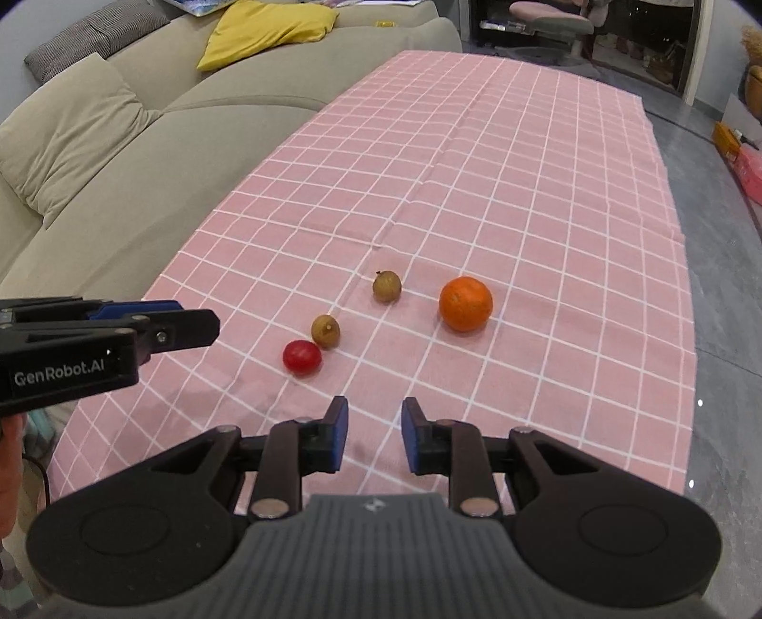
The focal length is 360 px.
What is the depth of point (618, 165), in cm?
39.5
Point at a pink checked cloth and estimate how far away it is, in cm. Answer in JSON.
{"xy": [525, 179], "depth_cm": 38.8}
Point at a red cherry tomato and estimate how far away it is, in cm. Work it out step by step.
Location: (303, 357)
Endpoints: (282, 357), (321, 357)
Apparent size = 321 − 282 = 39 px
Real size ≈ 3.1 cm
Distance = focal length × real size ÷ apparent size = 360 × 3.1 ÷ 39 = 28.6 cm
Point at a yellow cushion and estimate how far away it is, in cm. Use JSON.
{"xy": [250, 26], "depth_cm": 84.6}
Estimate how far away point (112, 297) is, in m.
0.38
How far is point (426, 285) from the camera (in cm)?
32.1
